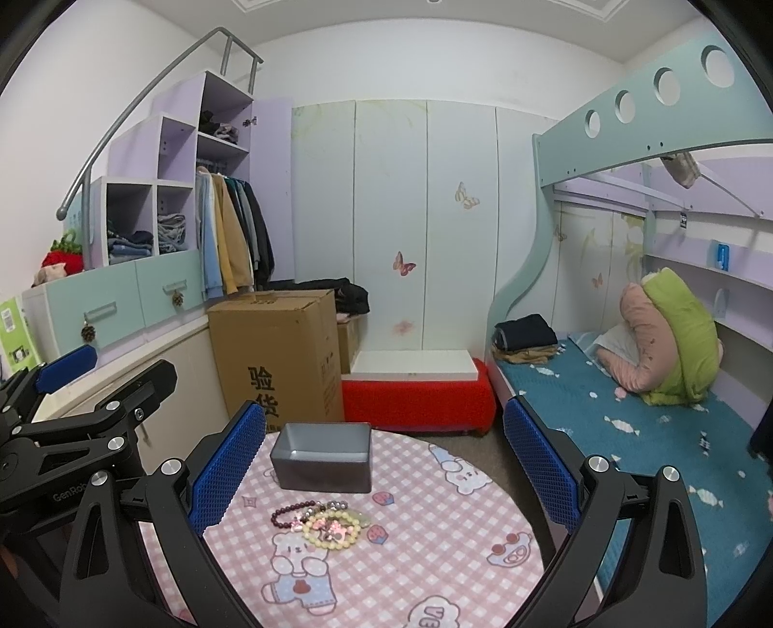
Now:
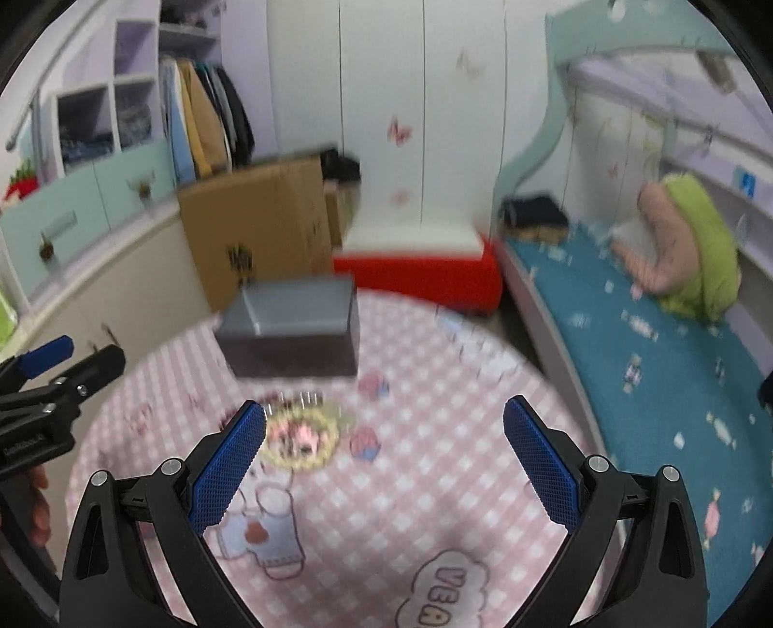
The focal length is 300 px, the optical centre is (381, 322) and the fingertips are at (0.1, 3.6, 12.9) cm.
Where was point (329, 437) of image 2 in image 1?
[353, 529]
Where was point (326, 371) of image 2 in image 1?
[349, 488]
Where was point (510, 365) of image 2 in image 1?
[480, 484]
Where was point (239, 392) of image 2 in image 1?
[284, 497]
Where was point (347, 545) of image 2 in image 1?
[366, 592]
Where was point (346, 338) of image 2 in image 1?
[365, 467]
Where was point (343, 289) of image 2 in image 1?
[363, 431]
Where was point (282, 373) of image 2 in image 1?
[318, 488]
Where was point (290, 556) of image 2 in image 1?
[326, 600]
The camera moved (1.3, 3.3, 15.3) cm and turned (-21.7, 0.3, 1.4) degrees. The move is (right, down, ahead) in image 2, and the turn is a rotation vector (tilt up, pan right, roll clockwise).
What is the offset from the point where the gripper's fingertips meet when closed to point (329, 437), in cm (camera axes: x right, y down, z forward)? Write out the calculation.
In image 1: (353, 529)
Lens distortion: too large to triangulate
Depth ≈ 25.7 cm
Right of the camera ≈ -4.7 cm
Down from the camera ≈ 10.5 cm
From the fingertips = (right, down, depth) - fingertips = (-4.7, 10.5, 25.7) - (0.1, 3.6, 12.9) = (-4.8, 6.9, 12.8) cm
If I closed now, would that point be between the fingertips? no
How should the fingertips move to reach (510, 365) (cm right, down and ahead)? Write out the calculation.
In image 1: (480, 484)
Lens distortion: too large to triangulate
Depth ≈ 31.4 cm
Right of the camera ≈ 14.6 cm
Down from the camera ≈ 4.9 cm
From the fingertips = (right, down, depth) - fingertips = (14.6, 4.9, 31.4) - (0.1, 3.6, 12.9) = (14.5, 1.3, 18.5) cm
If I closed now, would that point be between the fingertips? no
